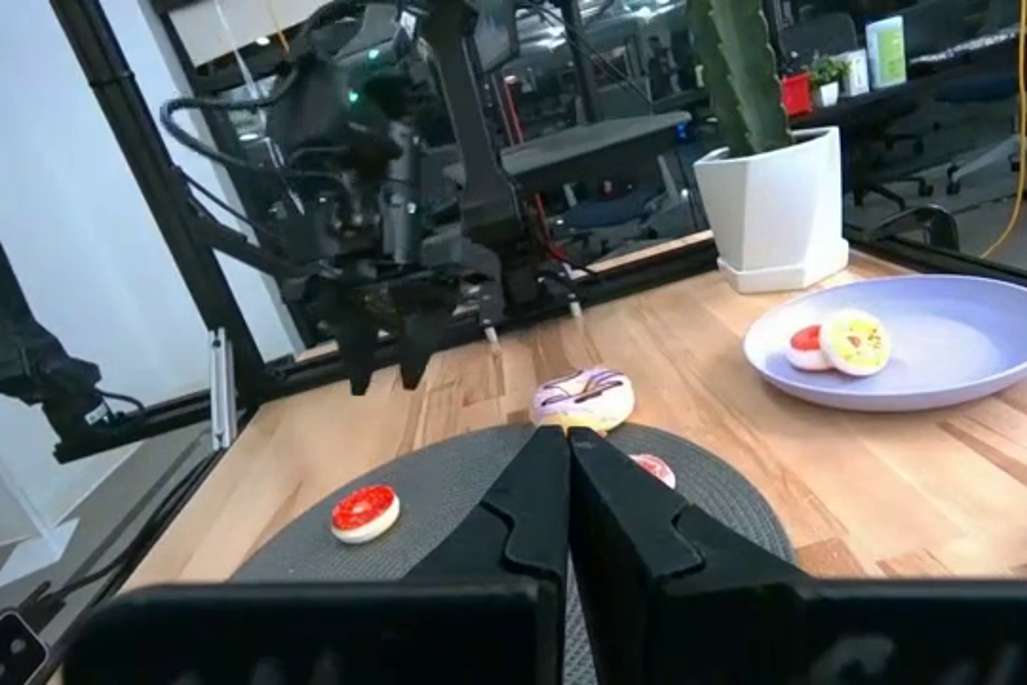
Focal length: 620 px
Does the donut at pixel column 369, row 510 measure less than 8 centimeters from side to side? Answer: yep
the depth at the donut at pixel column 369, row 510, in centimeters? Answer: Roughly 43.0 centimeters from the viewpoint.
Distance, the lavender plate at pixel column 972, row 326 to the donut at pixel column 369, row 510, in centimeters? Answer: Just about 45.1 centimeters.
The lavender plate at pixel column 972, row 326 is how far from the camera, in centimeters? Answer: That's 44.4 centimeters.
